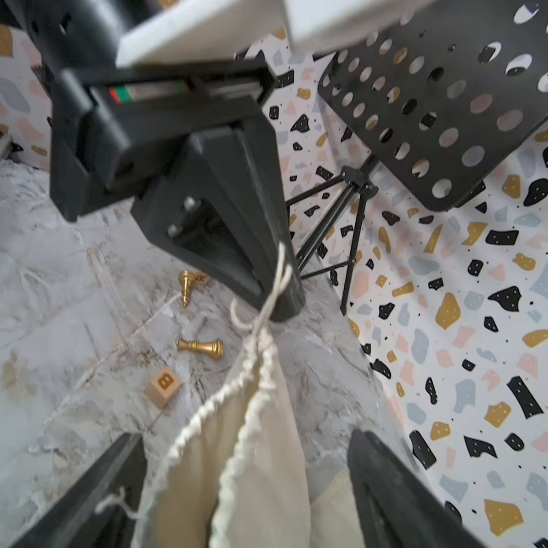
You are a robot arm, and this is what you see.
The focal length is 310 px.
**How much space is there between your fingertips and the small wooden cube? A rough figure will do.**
approx. 31cm

